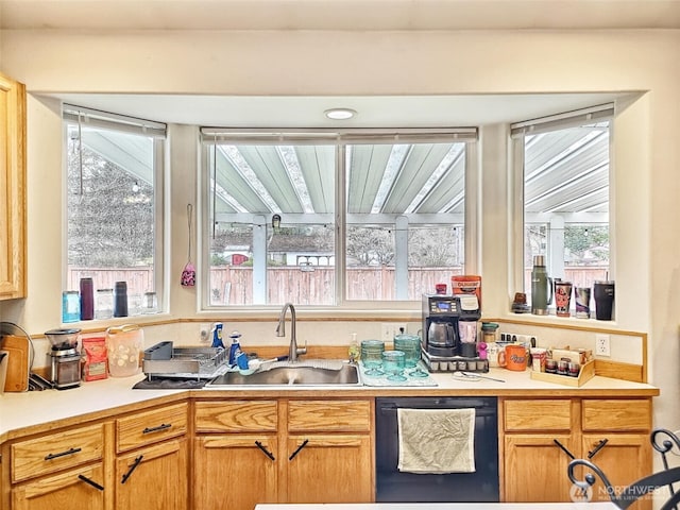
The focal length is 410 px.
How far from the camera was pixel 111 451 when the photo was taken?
1.72m

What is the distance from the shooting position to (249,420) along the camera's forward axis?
193 cm

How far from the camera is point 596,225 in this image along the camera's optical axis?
7.74ft

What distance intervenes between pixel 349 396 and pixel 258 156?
1.65 meters

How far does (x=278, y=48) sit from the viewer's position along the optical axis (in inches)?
81.7

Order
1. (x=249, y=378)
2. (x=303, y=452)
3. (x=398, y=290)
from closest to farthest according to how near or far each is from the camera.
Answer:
(x=303, y=452)
(x=249, y=378)
(x=398, y=290)

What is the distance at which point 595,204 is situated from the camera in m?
2.36

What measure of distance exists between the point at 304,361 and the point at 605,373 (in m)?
1.59

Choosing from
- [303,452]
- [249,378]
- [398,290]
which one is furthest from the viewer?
[398,290]

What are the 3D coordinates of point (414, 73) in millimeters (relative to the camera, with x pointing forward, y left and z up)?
(2068, -375, 908)

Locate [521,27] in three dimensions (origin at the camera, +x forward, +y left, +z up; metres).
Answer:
(2.04, -0.90, 1.13)

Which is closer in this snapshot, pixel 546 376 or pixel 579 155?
pixel 546 376

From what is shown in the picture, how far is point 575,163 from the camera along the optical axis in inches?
96.1

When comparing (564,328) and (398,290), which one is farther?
(398,290)

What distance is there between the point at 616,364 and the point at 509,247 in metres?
0.84

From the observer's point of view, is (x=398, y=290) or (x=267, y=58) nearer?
(x=267, y=58)

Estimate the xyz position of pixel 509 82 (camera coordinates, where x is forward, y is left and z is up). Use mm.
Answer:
(2066, -848, 864)

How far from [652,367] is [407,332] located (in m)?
1.23

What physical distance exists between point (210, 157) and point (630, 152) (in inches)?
93.4

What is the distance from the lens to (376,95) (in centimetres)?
208

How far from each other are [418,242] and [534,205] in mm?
747

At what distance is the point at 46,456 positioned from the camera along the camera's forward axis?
1.58m

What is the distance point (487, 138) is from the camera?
258cm
